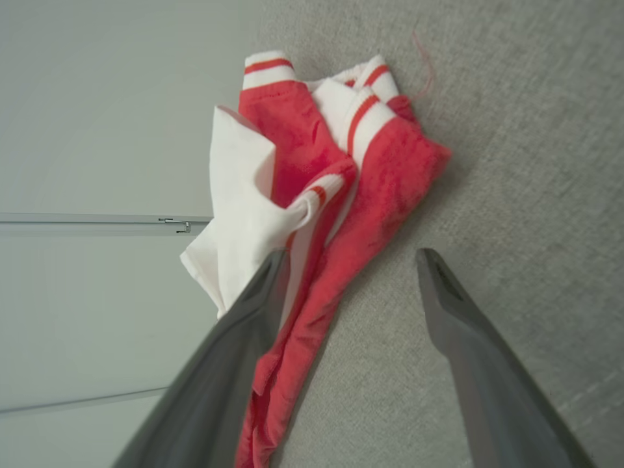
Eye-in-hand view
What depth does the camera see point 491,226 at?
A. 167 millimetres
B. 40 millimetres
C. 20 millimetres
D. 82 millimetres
D
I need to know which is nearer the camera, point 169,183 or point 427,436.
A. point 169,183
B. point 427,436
B
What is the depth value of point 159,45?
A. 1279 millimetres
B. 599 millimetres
B
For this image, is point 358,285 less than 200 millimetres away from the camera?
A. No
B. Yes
B
